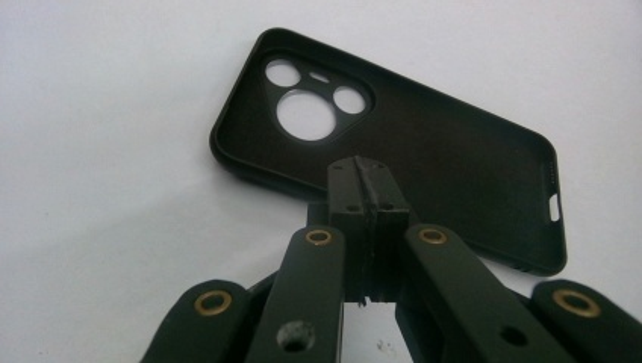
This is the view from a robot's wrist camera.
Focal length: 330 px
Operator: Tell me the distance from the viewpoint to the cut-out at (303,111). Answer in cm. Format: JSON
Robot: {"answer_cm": 16.0}
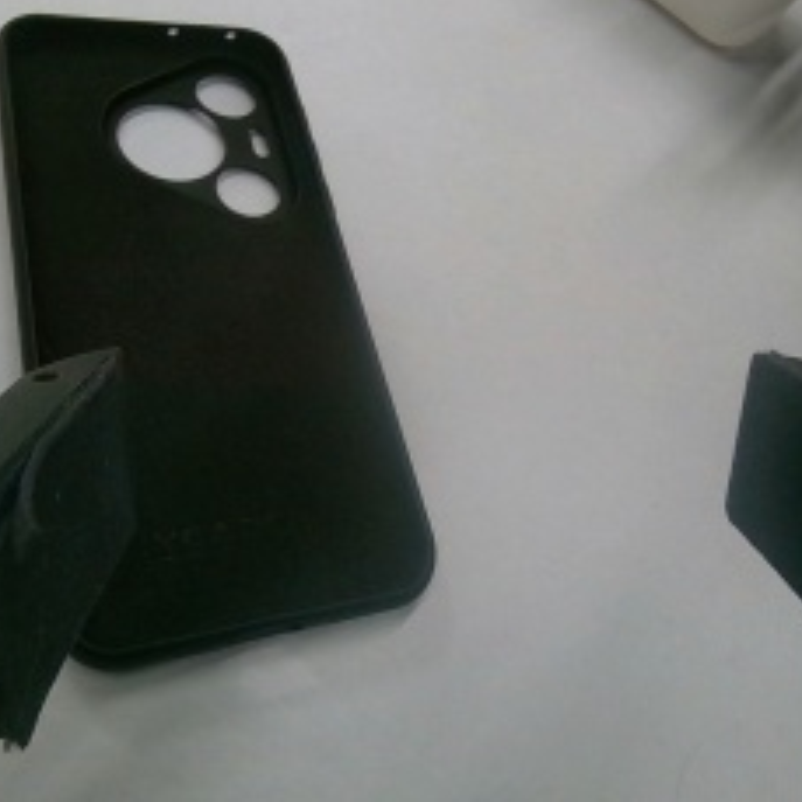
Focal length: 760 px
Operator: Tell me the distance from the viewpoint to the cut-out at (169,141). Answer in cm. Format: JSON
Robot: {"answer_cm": 20.9}
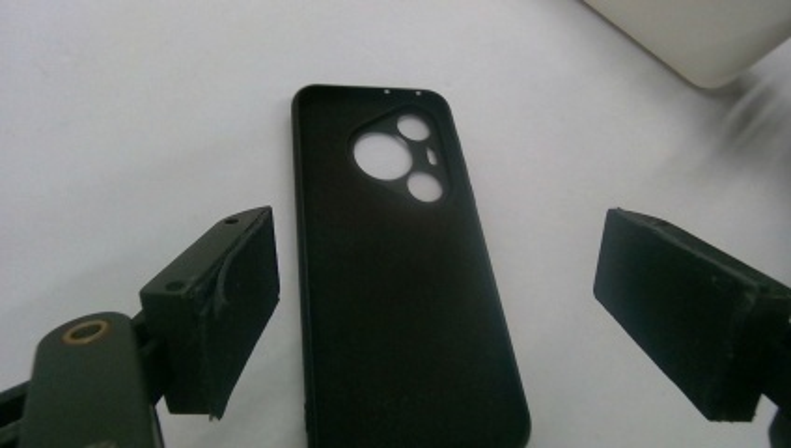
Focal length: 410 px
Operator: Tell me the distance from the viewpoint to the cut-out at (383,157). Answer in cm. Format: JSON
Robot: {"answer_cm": 19.8}
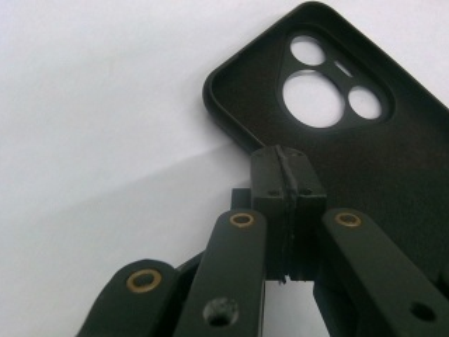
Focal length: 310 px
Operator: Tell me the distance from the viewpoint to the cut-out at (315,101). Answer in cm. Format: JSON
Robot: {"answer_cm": 13.0}
